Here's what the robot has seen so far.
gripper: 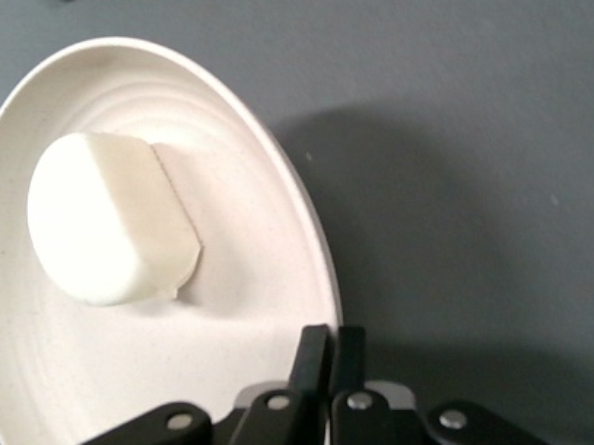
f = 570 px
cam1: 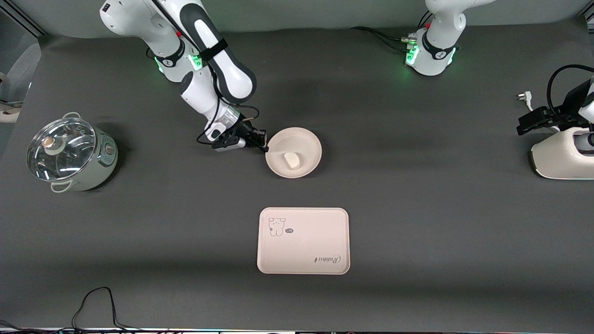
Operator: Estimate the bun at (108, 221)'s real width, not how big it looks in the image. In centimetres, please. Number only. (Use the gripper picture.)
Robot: 5.3
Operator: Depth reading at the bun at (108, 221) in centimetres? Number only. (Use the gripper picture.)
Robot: 18.9
